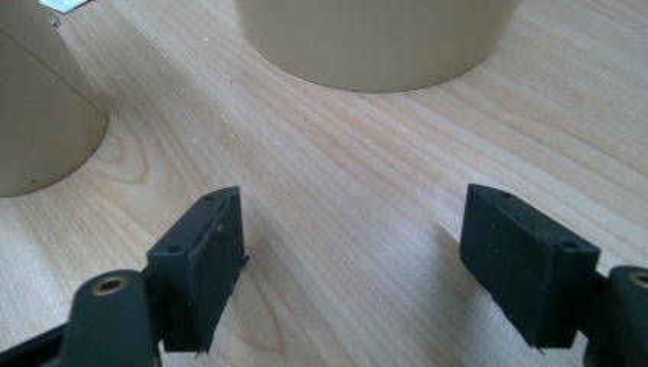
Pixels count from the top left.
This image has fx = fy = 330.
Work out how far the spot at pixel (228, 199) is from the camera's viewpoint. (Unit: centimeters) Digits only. 8.3
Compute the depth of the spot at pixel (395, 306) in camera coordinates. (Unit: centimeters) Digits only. 9.6
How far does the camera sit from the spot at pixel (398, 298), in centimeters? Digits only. 9.8
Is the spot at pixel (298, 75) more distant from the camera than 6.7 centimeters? yes
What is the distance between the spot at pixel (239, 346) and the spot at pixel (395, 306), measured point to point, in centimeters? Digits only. 4.5
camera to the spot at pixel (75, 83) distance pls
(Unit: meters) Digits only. 0.113
